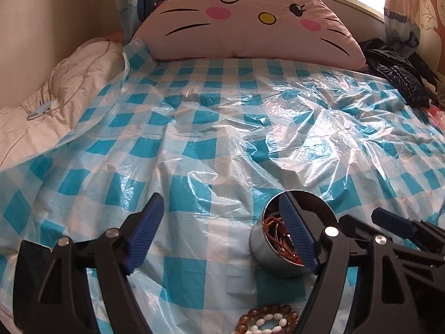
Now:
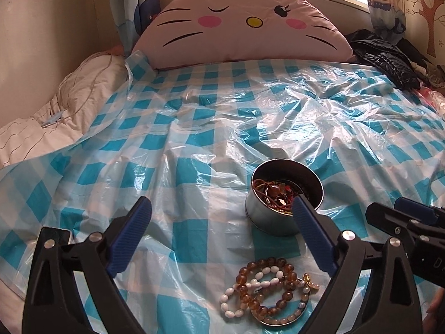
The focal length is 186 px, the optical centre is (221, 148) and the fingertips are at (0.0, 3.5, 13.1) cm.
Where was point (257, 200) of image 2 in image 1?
[265, 242]
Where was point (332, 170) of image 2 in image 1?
[348, 203]
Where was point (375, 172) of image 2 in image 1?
[390, 206]
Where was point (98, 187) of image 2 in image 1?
[80, 201]
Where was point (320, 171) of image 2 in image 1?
[335, 203]
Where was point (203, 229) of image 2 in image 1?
[201, 272]
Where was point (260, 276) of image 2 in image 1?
[261, 323]
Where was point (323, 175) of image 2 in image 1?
[338, 207]
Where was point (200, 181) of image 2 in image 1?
[197, 210]
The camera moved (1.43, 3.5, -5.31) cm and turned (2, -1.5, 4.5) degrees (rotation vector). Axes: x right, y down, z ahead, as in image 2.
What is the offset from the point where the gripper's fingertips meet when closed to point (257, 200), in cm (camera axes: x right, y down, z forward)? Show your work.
Same point in image 1: (265, 242)
Lens distortion: too large to triangulate
Estimated depth ≈ 20.3 cm
Right of the camera ≈ 4.0 cm
Down from the camera ≈ 5.9 cm
From the fingertips = (right, down, depth) − fingertips = (4.0, 5.9, 20.3) − (0.0, 3.5, 13.1) = (4.0, 2.4, 7.2) cm
Between the fingers? no
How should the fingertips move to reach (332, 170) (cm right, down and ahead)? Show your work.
Same point in image 1: (348, 203)
Lens distortion: too large to triangulate
Estimated depth ≈ 25.1 cm
Right of the camera ≈ 17.2 cm
Down from the camera ≈ 3.5 cm
From the fingertips = (right, down, depth) − fingertips = (17.2, 3.5, 25.1) − (0.0, 3.5, 13.1) = (17.2, 0.0, 12.0) cm
Between the fingers? no
